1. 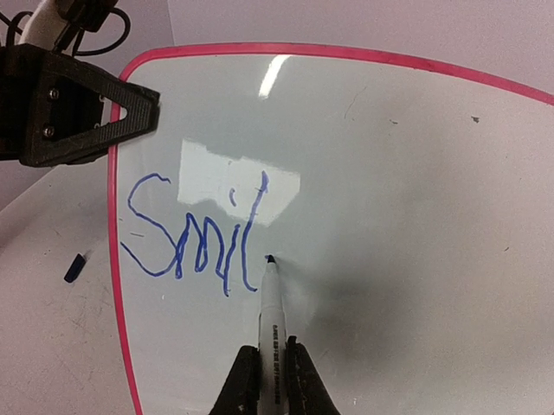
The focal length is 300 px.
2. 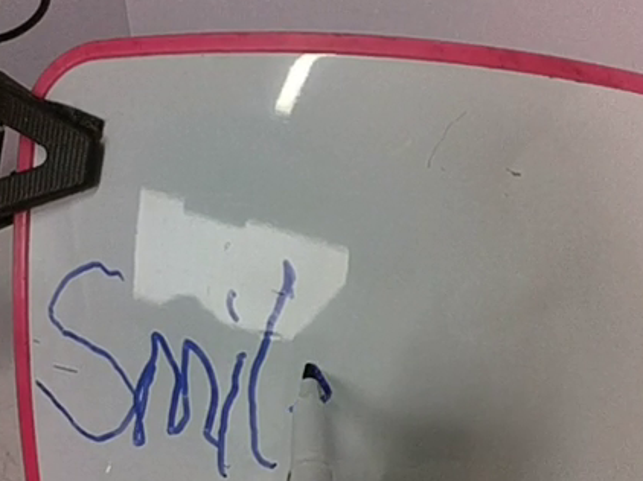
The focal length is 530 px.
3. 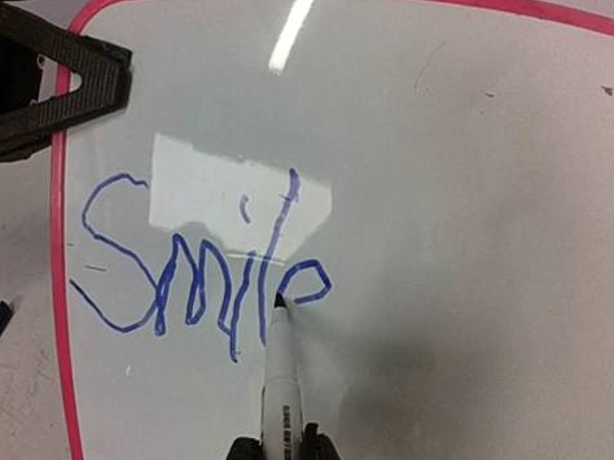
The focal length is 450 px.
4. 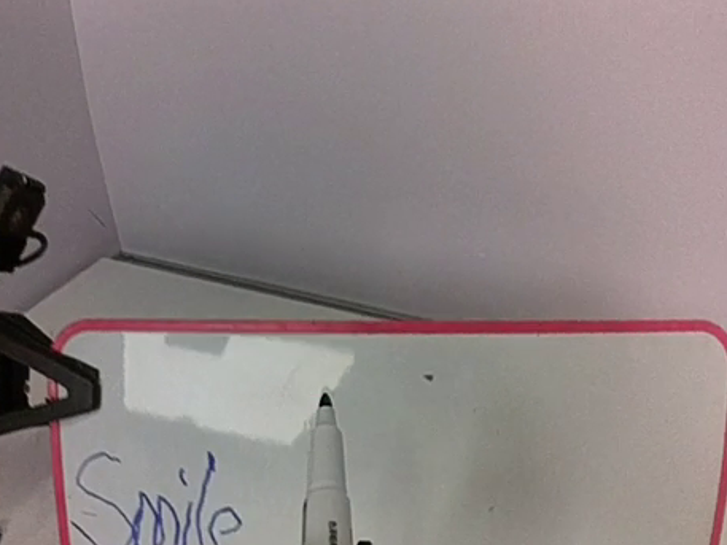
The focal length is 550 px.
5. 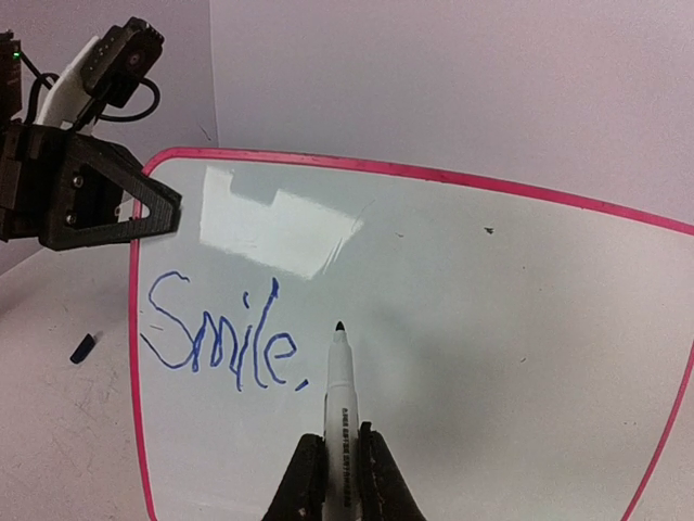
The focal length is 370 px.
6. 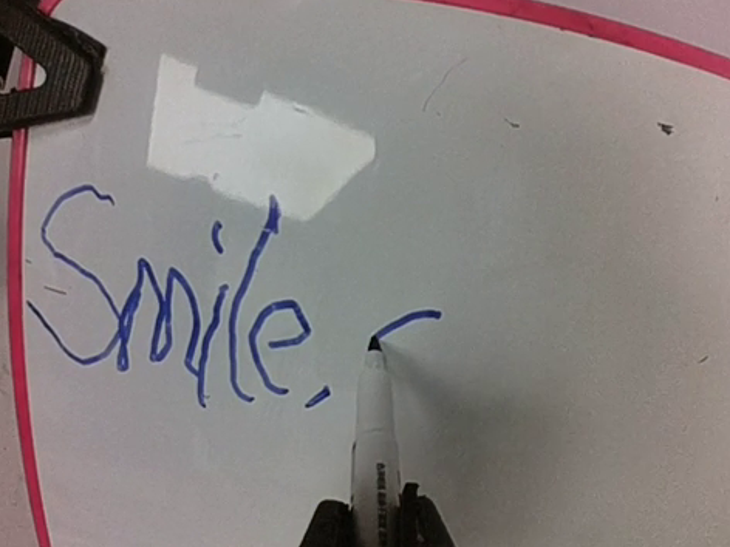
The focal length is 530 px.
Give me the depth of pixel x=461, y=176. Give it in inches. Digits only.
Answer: 5.1
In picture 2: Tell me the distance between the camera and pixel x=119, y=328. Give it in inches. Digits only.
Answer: 5.7
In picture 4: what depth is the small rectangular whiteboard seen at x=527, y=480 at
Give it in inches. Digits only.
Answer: 8.5
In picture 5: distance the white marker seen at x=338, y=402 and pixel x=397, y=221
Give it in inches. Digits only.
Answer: 3.6
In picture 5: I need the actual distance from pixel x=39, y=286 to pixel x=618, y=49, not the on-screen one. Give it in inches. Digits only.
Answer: 35.4
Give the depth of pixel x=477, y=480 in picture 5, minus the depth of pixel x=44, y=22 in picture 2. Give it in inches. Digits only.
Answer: -17.7
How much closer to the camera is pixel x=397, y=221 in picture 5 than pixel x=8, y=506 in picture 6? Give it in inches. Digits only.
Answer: 3.1
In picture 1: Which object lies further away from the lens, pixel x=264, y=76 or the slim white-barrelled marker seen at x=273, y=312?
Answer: pixel x=264, y=76
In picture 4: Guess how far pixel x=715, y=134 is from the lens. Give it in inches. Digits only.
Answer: 17.8
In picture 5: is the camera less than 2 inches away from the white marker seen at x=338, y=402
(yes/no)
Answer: no
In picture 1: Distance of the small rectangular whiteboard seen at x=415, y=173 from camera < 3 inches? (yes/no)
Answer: no
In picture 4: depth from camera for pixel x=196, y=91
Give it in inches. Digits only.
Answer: 27.4
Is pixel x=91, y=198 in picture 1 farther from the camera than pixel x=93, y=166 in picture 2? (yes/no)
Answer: yes
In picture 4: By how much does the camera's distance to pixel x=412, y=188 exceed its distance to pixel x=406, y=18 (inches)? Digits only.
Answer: 3.8
